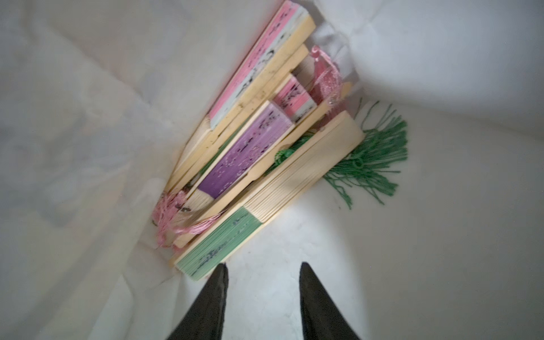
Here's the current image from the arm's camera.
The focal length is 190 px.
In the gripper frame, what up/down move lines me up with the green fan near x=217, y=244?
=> Down: 0.075 m
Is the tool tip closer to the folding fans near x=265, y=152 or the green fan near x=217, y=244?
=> The folding fans
